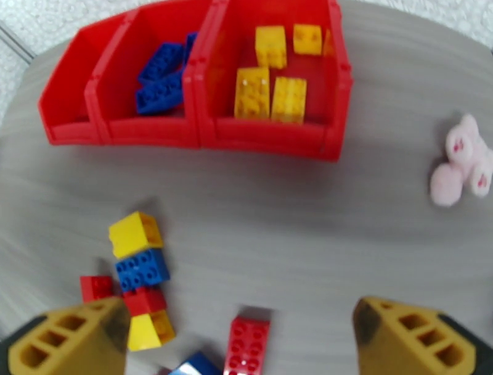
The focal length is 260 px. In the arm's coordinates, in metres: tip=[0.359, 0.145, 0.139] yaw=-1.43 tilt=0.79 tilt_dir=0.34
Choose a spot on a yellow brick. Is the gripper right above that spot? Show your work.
Yellow brick: at (135, 233)
Going straight down, the gripper lands at: (275, 288)
Error right in the picture ≈ -0.120 m
Error up in the picture ≈ 0.046 m
Picture right, in the arm's axes = (cos(yaw), sin(yaw)) = (cos(-1.43), sin(-1.43)) = (0.140, -0.990)
Picture up, in the arm's axes = (-sin(yaw), cos(yaw)) = (0.990, 0.140)
Move = error right · picture right + error up · picture up = -0.120 · (0.140, -0.990) + 0.046 · (0.990, 0.140) = (0.029, 0.125) m
New position = tip + move = (0.359, 0.145) + (0.029, 0.125) = (0.388, 0.270) m
Distance to move = √(0.029² + 0.125²) = 0.128 m
Lined up (within 0.02 m)? 0.128 ≥ 0.02, so no
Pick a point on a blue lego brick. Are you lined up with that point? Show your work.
Blue lego brick: at (142, 270)
Going straight down, the gripper lands at: (275, 288)
Error right in the picture ≈ -0.118 m
Error up in the picture ≈ 0.013 m
Picture right, in the arm's axes = (cos(yaw), sin(yaw)) = (cos(-1.43), sin(-1.43)) = (0.140, -0.990)
Picture up, in the arm's axes = (-sin(yaw), cos(yaw)) = (0.990, 0.140)
Move = error right · picture right + error up · picture up = -0.118 · (0.140, -0.990) + 0.013 · (0.990, 0.140) = (-0.004, 0.119) m
New position = tip + move = (0.359, 0.145) + (-0.004, 0.119) = (0.355, 0.264) m
Distance to move = √((-0.004)² + 0.119²) = 0.119 m
Lined up (within 0.02 m)? 0.119 ≥ 0.02, so no
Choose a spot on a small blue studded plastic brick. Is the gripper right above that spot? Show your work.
Small blue studded plastic brick: at (161, 95)
Going straight down, the gripper lands at: (275, 288)
Error right in the picture ≈ -0.111 m
Error up in the picture ≈ 0.192 m
Picture right, in the arm's axes = (cos(yaw), sin(yaw)) = (cos(-1.43), sin(-1.43)) = (0.140, -0.990)
Picture up, in the arm's axes = (-sin(yaw), cos(yaw)) = (0.990, 0.140)
Move = error right · picture right + error up · picture up = -0.111 · (0.140, -0.990) + 0.192 · (0.990, 0.140) = (0.175, 0.137) m
New position = tip + move = (0.359, 0.145) + (0.175, 0.137) = (0.534, 0.282) m
Distance to move = √(0.175² + 0.137²) = 0.222 m
Lined up (within 0.02 m)? 0.222 ≥ 0.02, so no
